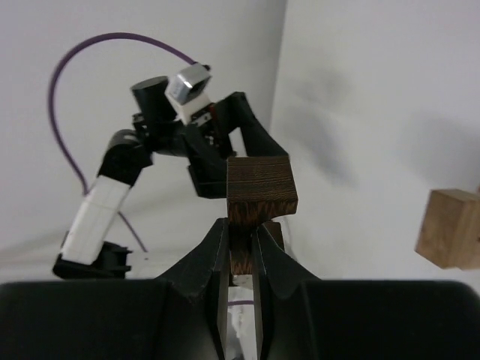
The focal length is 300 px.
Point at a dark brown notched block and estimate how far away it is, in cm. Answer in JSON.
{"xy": [260, 184], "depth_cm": 12.7}
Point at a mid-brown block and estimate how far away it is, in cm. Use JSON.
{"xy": [448, 243], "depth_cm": 22.9}
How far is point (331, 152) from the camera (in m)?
0.52
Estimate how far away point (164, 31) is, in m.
0.73
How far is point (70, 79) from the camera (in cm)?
71.8
